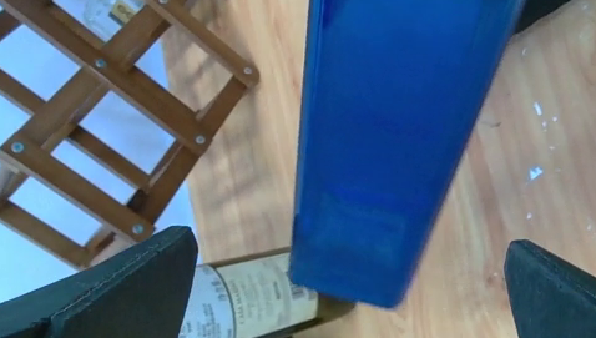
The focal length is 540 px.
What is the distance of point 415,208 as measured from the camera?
0.677 ft

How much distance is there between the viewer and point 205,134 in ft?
1.681

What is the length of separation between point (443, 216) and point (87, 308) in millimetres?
339

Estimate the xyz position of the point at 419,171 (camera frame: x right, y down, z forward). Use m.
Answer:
(0.044, 0.001, 0.191)

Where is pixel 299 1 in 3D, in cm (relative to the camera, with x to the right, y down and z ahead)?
(0.3, -15.8, 51.4)

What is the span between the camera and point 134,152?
667mm

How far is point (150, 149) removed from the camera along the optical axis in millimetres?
680

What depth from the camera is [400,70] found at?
0.162m

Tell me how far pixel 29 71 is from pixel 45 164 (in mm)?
296

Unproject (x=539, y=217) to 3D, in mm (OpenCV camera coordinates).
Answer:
(158, 32, 337)

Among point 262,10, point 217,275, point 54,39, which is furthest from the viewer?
point 262,10

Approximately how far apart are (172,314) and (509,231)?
11.06 inches

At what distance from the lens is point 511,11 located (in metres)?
0.141

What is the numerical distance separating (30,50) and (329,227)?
57.5 cm

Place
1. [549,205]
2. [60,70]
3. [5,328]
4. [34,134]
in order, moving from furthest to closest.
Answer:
[60,70] → [34,134] → [549,205] → [5,328]

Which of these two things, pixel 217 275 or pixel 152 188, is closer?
pixel 217 275

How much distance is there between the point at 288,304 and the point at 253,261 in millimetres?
44

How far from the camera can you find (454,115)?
16.9 centimetres

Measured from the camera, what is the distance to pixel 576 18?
1.011 ft

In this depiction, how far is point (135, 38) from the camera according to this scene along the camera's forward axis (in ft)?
1.708

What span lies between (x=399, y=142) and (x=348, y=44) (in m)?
0.041

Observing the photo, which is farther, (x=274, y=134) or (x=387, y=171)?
(x=274, y=134)

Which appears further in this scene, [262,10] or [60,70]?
[60,70]
